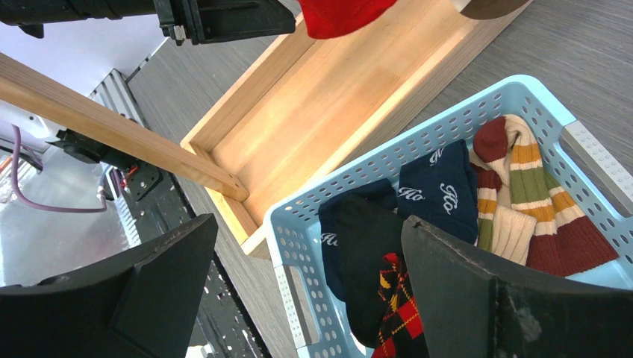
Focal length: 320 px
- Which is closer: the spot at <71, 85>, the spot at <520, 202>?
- The spot at <520, 202>.
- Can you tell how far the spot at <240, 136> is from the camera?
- ~52.5 cm.
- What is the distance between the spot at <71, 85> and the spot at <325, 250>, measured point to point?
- ~78.0 cm.
